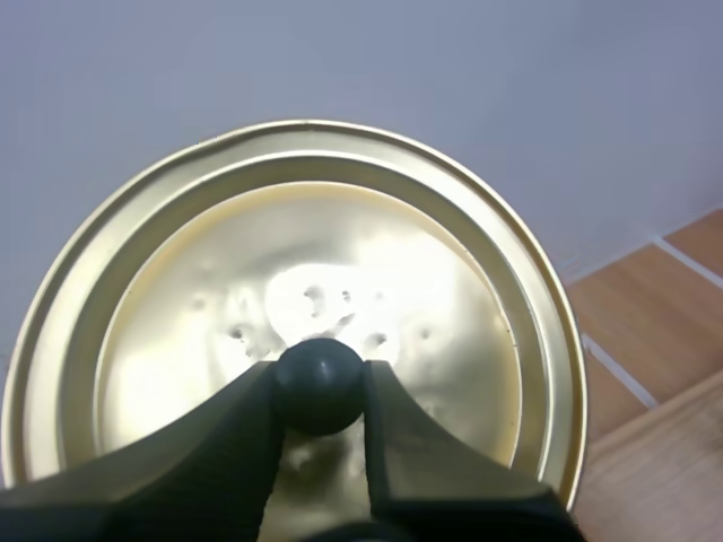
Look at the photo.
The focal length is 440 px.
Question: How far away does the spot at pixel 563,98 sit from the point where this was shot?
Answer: 0.284 m

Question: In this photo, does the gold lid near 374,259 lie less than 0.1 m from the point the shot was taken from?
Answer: no

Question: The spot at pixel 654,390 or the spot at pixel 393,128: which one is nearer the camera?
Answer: the spot at pixel 393,128

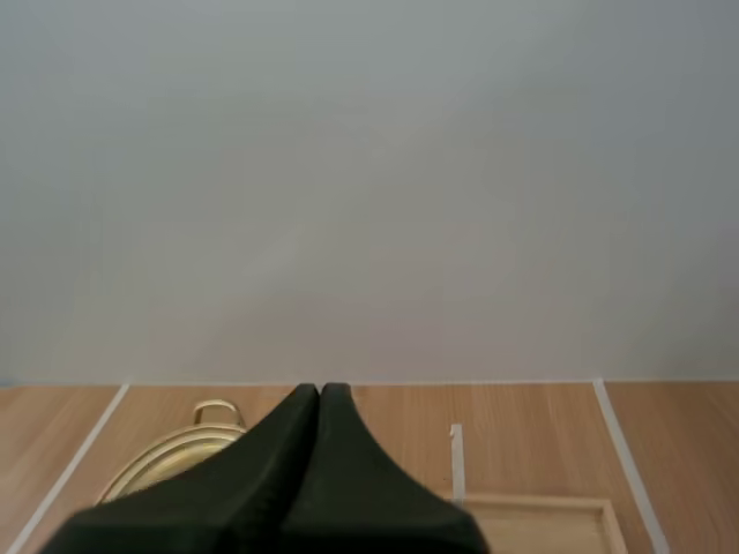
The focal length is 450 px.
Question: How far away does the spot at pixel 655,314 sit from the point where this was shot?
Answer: 0.439 m

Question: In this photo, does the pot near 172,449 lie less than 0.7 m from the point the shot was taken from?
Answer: yes

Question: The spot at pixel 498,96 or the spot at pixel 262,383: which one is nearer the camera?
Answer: the spot at pixel 498,96

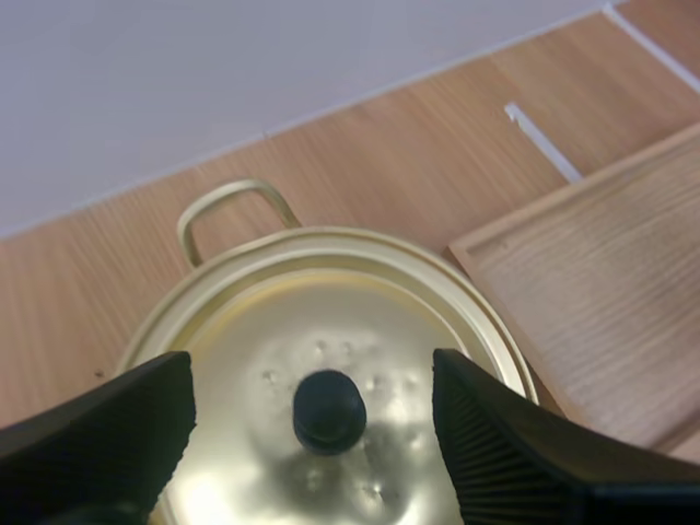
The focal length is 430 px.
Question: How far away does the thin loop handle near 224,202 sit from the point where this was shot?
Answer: 0.292 m

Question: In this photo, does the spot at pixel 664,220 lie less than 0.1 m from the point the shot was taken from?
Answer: no

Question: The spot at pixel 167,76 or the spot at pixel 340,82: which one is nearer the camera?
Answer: the spot at pixel 167,76

